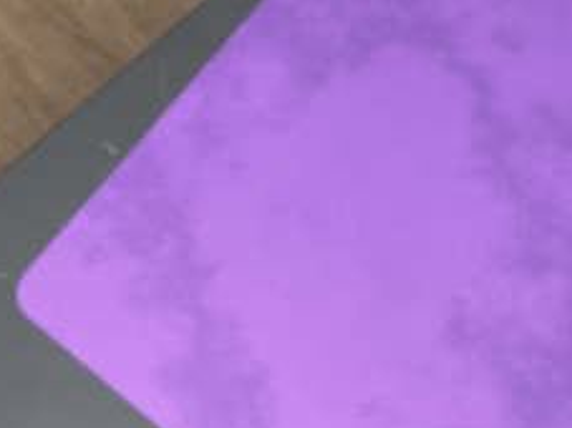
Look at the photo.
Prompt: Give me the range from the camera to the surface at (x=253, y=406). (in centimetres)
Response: 47.2 cm.

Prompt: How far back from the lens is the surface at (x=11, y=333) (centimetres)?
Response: 48.1 cm.

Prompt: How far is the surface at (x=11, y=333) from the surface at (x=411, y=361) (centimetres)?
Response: 15.0 cm.

